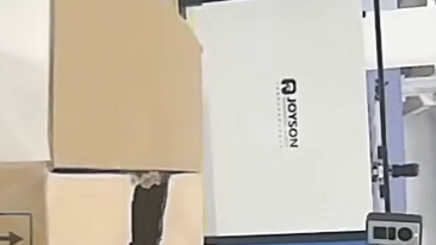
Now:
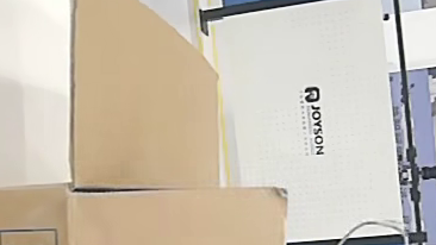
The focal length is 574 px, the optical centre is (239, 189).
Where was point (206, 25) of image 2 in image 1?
[185, 11]
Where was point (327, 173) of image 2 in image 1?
[300, 166]
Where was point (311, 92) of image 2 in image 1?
[288, 84]
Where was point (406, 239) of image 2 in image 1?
[374, 236]
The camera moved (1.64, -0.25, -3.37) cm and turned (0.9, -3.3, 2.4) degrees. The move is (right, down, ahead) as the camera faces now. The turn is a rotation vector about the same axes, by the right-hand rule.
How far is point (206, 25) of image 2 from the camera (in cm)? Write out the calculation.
In image 1: (185, 11)
Lens distortion: small
Corrected for the turn = (185, 11) rotated by (-0.9, 3.3, -2.4) degrees = (211, 23)
Parallax in x = 211 - 206 = 5 px, too small to triangulate
Depth: about 335.3 cm
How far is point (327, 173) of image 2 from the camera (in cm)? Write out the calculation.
In image 1: (300, 166)
Lens distortion: small
Corrected for the turn = (300, 166) rotated by (-0.9, 3.3, -2.4) degrees = (333, 172)
Parallax in x = 333 - 327 = 6 px, too small to triangulate
Depth: about 323.2 cm
